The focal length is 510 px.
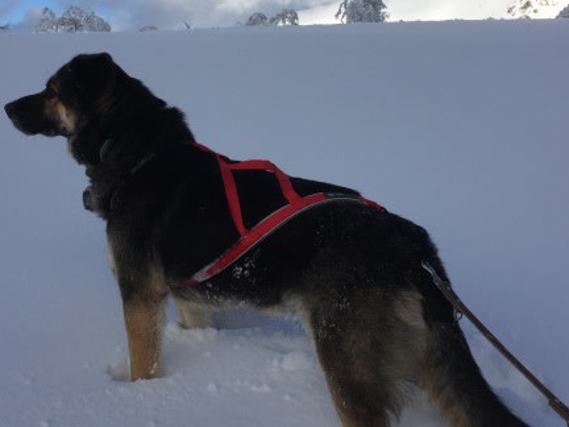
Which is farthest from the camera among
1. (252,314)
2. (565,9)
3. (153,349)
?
(565,9)

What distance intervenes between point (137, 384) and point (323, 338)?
41.4 inches

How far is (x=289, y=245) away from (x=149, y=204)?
3.20 ft

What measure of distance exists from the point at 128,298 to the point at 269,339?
92cm

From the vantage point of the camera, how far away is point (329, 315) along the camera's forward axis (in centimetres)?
254

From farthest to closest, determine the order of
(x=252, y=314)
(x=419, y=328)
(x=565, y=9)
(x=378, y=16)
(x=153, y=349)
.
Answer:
(x=565, y=9) > (x=378, y=16) > (x=252, y=314) > (x=153, y=349) > (x=419, y=328)

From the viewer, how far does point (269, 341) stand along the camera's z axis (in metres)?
3.30

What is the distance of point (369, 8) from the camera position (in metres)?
32.2

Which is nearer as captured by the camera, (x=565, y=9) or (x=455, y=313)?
(x=455, y=313)

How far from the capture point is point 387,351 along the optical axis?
2.46 metres

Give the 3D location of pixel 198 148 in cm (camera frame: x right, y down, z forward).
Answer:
(-58, -44, 333)

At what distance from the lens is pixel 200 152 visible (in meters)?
3.29

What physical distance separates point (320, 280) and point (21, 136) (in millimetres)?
5936

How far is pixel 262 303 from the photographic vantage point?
9.40ft

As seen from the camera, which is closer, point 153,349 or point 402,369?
point 402,369

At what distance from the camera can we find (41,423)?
245cm

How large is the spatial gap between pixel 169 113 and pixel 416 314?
6.98ft

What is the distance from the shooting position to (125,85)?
137 inches

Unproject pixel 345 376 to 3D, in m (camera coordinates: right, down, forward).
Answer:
(0.29, 0.76, 2.49)

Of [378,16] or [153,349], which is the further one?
[378,16]

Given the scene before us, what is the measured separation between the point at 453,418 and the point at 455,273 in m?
2.00

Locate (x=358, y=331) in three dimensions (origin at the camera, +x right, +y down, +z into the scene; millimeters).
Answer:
(348, 550, 2472)

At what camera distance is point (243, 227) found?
112 inches
